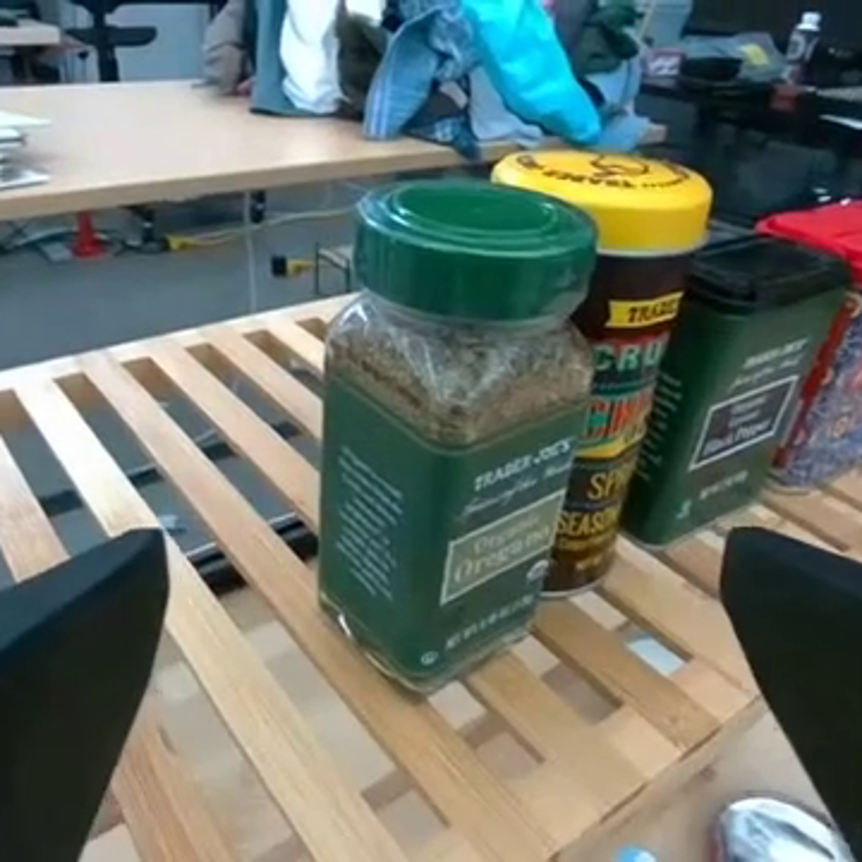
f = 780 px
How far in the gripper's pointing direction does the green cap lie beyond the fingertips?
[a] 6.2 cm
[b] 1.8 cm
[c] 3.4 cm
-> c
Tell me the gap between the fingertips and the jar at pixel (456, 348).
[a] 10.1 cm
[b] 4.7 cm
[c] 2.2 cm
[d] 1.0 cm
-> b
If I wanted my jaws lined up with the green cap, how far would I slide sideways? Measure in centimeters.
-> right: 0.9 cm
